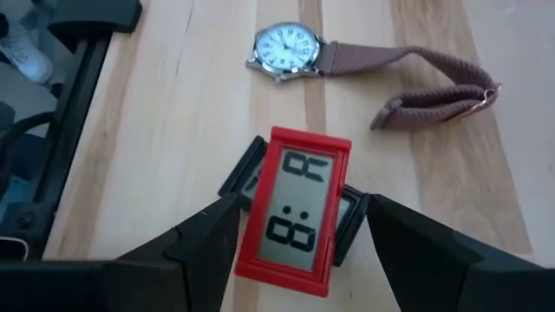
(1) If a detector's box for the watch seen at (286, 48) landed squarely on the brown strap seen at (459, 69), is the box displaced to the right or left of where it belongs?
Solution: Right.
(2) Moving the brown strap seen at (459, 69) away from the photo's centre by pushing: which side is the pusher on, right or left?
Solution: Left.
